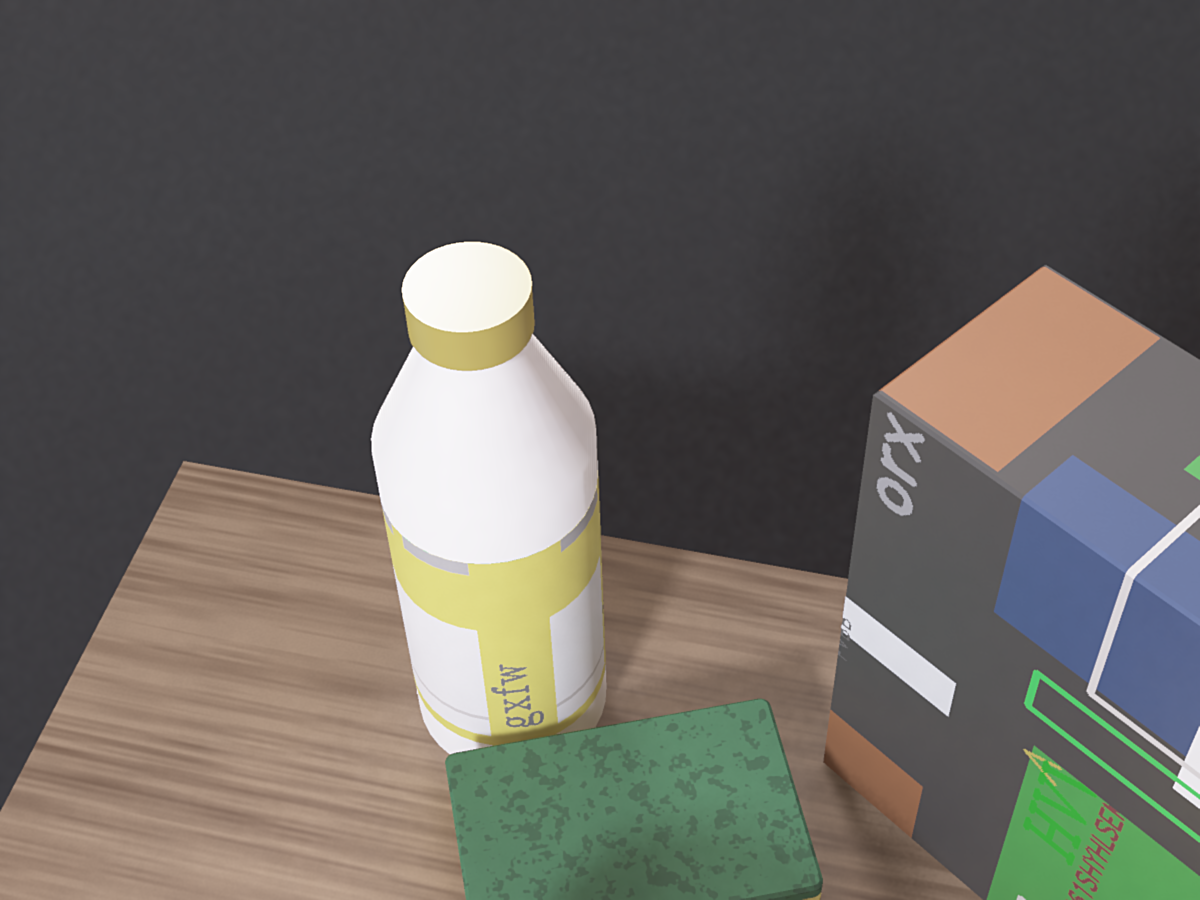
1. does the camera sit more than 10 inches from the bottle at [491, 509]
yes
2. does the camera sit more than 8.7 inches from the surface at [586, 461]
yes
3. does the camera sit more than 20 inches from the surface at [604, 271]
yes
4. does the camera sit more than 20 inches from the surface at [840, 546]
yes
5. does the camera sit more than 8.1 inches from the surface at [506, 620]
yes
